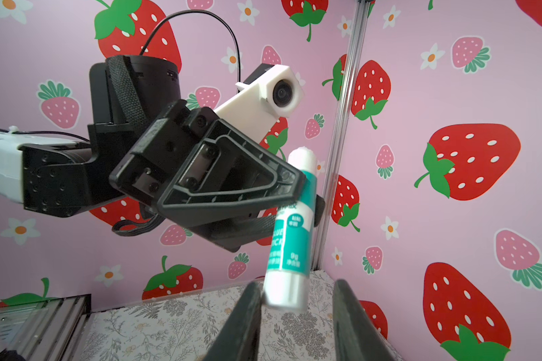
- Aligning with the small white cap at pixel <284, 285>. Lateral correction? Vertical correction in inches?
= 0.2 to the left, then 0.1 up
